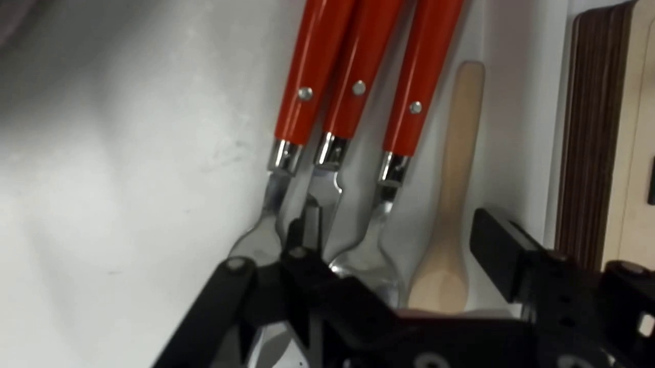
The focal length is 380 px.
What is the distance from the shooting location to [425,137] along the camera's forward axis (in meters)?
0.159

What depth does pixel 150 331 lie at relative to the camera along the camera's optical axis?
0.177 meters

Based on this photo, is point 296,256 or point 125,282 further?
point 125,282

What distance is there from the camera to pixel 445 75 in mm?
151

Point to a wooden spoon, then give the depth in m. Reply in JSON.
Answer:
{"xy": [442, 276], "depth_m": 0.172}

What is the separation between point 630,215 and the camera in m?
0.148

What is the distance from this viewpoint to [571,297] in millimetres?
95

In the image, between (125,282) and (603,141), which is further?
(125,282)

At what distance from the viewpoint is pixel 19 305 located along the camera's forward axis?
0.548ft

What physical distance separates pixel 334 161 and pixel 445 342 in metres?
0.085

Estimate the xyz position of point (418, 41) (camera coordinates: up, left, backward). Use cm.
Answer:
(5.3, -3.4, -13.9)

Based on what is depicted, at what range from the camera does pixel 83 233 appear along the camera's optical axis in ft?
0.526

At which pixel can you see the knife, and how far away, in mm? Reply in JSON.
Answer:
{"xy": [328, 186], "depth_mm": 159}

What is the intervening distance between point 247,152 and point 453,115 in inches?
3.37

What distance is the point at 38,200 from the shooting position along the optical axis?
15.5 cm

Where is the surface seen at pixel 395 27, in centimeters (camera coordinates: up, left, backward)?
(6.1, -2.7, -14.7)

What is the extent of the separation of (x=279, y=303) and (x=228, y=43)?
0.098 meters

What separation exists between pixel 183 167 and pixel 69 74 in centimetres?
5.3

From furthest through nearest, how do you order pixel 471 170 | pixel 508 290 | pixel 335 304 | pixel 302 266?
pixel 471 170 → pixel 508 290 → pixel 302 266 → pixel 335 304
